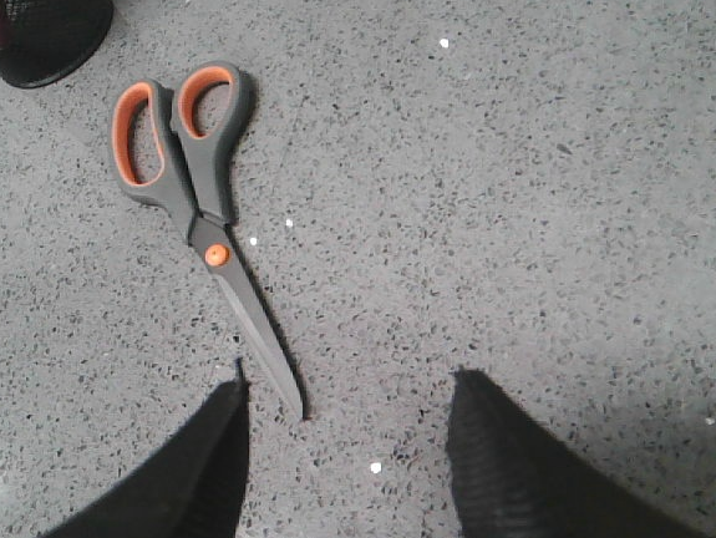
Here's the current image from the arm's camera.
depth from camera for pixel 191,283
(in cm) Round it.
Around 27 cm
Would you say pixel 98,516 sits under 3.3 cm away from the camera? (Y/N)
N
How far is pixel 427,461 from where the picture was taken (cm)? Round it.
Around 21 cm
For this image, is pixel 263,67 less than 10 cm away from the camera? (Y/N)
N
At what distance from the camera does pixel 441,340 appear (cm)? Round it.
Around 23 cm
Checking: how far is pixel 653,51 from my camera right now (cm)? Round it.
Around 25 cm
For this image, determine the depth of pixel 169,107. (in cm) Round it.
Around 31 cm
